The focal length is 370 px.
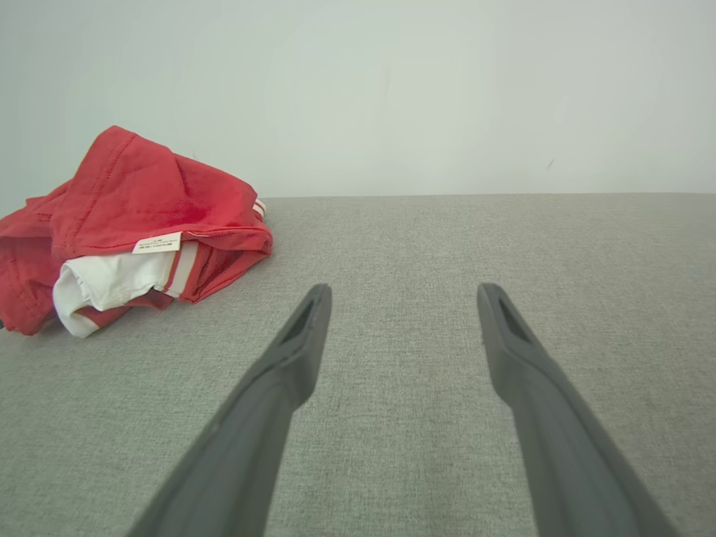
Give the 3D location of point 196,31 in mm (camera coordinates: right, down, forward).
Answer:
(-239, -353, 570)

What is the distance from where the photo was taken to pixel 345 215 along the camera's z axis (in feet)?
1.42

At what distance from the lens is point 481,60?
537 mm

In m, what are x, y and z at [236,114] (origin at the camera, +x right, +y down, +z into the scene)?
(-0.196, -0.251, 0.622)

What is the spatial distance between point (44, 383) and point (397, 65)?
22.14 inches

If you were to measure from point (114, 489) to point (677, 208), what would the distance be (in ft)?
1.82

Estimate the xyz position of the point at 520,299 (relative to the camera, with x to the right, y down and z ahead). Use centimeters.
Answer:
(12.4, 2.3, 26.2)

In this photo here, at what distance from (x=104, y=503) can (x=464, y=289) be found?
255mm

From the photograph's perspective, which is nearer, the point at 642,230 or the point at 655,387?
the point at 655,387

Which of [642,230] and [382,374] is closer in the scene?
[382,374]

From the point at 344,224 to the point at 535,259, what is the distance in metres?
0.20

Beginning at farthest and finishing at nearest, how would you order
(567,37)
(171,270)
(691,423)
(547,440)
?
(567,37), (171,270), (691,423), (547,440)

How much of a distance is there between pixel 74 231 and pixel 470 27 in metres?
0.55

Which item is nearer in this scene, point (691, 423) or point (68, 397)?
point (691, 423)

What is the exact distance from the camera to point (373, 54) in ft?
1.82

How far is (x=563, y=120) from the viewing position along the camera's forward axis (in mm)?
560

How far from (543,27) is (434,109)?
0.19m

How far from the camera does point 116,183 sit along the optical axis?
0.29 m

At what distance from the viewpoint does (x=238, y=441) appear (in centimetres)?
6.5

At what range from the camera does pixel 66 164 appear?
696 mm

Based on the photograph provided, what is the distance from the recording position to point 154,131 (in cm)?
64.9

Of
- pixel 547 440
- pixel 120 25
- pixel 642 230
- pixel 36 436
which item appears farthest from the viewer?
pixel 120 25

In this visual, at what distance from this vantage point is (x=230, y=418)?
6.9cm
